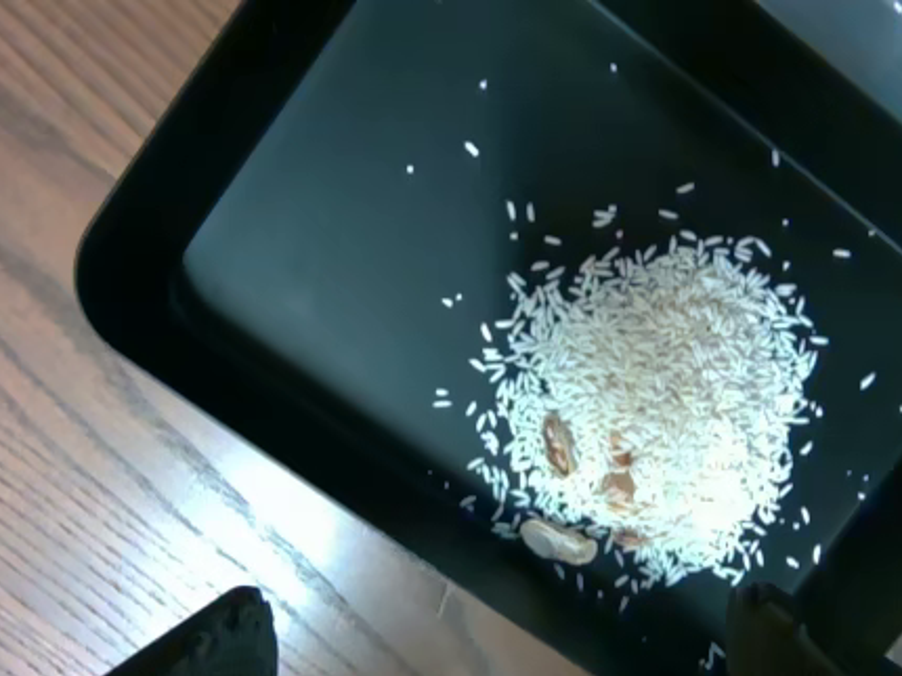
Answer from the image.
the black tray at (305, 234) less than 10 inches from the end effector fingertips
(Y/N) Y.
